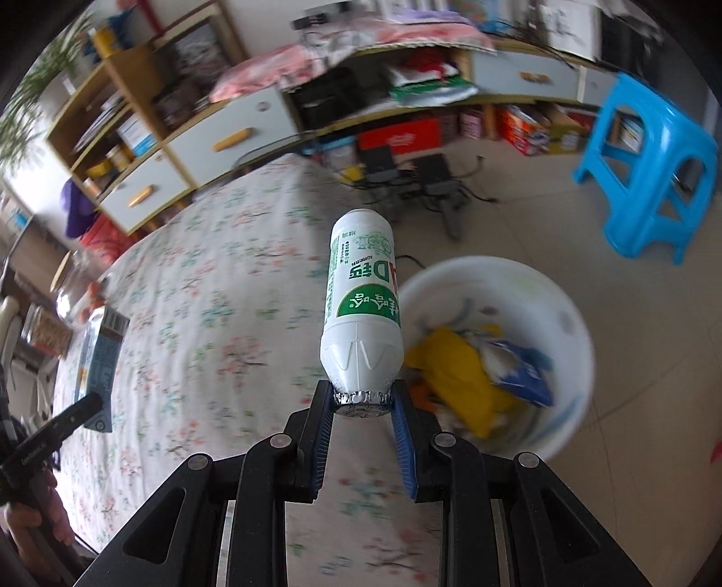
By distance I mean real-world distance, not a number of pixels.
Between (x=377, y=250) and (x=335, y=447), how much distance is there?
0.132m

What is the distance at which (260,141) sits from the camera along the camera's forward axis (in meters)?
0.635

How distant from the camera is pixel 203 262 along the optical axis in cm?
31.1

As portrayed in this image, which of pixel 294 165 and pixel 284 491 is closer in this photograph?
pixel 284 491

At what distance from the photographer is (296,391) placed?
0.204 metres

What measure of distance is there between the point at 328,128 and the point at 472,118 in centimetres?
51.5

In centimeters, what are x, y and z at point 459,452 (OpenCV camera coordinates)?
(2.7, 3.8, 6.9)

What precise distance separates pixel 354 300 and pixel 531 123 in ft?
3.159

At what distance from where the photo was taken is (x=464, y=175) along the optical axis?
72.5 cm

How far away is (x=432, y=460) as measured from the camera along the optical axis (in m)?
0.072

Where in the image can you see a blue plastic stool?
[650,172]

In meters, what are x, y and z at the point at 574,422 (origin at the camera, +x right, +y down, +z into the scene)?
(0.154, 0.076, 0.149)

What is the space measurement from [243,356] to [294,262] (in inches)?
4.08

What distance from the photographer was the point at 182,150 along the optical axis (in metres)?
0.582

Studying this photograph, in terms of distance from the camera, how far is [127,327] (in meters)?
0.307

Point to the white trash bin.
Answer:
(573, 325)

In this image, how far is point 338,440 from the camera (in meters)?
0.179

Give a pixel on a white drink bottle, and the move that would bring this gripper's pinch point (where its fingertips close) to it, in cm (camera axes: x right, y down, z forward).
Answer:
[361,307], offset (-0.2, -4.1, -0.9)

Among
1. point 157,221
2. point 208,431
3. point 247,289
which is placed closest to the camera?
point 208,431

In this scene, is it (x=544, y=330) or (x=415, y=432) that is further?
(x=544, y=330)

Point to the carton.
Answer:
(102,361)
